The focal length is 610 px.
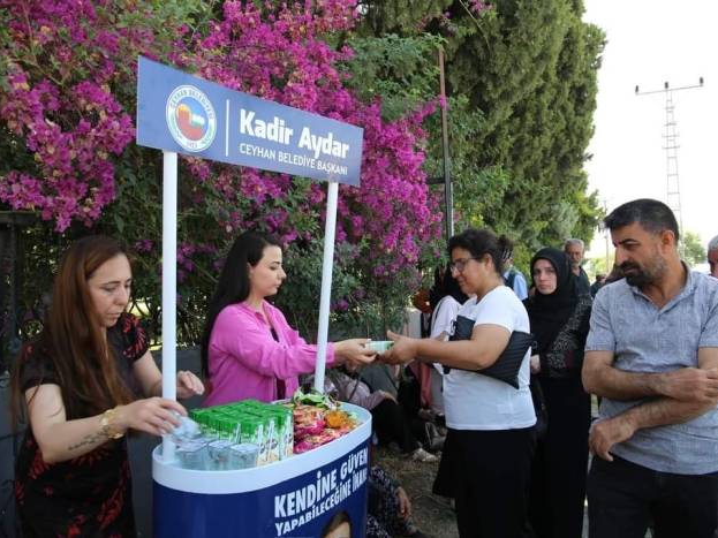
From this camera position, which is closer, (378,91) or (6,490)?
(6,490)

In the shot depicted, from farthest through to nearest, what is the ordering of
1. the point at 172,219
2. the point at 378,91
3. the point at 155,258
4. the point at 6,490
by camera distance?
the point at 378,91
the point at 155,258
the point at 6,490
the point at 172,219

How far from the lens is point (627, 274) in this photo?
224 centimetres

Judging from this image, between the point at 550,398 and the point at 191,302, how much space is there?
7.42 ft

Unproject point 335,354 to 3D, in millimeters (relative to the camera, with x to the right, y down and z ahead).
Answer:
(-97, 359, 2557)

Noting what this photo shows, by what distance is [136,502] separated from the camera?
11.1 feet

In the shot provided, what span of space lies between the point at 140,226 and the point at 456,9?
655 centimetres

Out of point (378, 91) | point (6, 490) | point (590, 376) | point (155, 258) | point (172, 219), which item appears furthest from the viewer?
point (378, 91)

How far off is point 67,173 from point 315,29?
2018mm

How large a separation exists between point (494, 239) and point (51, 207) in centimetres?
195

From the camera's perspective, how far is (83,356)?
180 cm

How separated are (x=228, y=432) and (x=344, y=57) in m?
3.22

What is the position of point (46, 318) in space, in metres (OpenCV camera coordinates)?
(-0.95, 0.15, 1.84)

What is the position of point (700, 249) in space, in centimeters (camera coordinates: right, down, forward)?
(3964, -228, 7157)

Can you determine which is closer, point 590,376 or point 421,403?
point 590,376

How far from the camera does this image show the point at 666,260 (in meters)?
2.20

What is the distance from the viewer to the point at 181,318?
156 inches

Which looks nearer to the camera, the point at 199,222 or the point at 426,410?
the point at 199,222

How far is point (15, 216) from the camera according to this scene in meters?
2.67

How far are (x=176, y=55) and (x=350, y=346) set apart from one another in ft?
5.52

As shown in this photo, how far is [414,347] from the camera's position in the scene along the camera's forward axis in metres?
2.74

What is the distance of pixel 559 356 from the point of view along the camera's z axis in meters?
3.35

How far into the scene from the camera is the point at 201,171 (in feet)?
9.90
